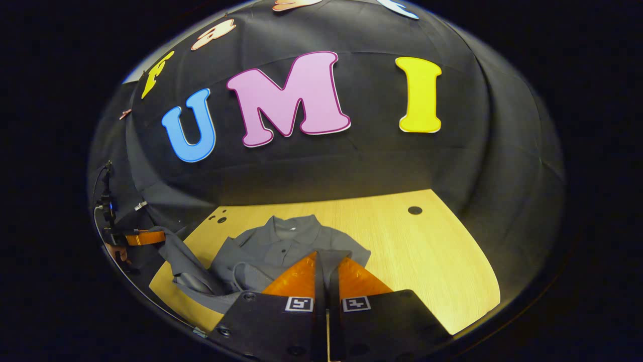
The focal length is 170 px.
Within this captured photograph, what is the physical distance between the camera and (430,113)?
1.271 feet

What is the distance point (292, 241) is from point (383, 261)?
0.914 ft

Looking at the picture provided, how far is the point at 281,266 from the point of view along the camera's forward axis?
1.199 ft

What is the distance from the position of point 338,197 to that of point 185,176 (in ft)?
2.41

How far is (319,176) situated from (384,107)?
343mm

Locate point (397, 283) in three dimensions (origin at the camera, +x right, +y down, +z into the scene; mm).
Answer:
(170, 251, 270)

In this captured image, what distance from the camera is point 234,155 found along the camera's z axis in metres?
0.51

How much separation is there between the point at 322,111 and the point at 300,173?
255 mm

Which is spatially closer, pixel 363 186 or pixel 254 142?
pixel 254 142

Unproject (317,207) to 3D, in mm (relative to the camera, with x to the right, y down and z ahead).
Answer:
(-19, 102, 629)

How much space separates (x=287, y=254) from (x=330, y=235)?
0.472ft

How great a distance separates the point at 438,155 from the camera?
48.6 cm

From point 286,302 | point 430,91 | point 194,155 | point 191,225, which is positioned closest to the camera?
point 286,302

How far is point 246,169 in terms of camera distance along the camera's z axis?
556 mm

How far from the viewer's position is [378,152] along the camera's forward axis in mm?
500

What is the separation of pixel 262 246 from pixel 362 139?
49.8 cm

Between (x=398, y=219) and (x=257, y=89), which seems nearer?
(x=257, y=89)

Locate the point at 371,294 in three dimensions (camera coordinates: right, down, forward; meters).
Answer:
(0.030, 0.075, 0.073)

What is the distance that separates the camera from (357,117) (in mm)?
428

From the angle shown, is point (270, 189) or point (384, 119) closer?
point (384, 119)

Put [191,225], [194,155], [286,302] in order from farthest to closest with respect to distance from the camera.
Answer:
[191,225], [194,155], [286,302]

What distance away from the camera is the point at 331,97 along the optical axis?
0.39 m

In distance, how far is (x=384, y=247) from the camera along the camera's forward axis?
15.32 inches
